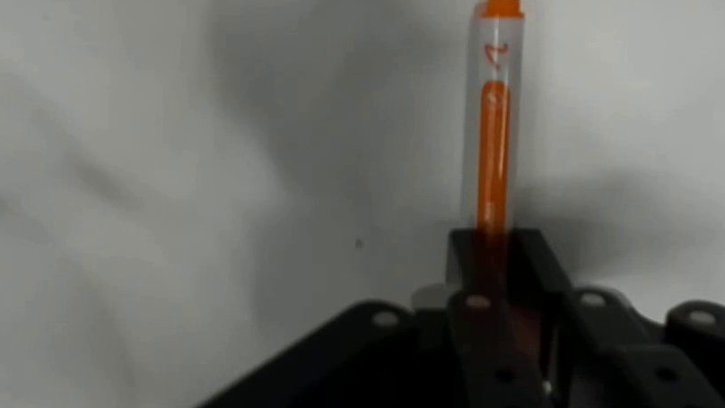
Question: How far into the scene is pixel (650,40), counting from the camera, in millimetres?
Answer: 169 millimetres

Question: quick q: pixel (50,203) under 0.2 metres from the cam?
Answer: yes

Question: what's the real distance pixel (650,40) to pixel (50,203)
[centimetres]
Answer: 16.0 centimetres

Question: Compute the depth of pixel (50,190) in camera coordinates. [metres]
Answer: 0.170 metres

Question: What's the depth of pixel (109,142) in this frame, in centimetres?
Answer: 16.8 centimetres

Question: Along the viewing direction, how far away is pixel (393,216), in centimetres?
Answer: 17.6 centimetres

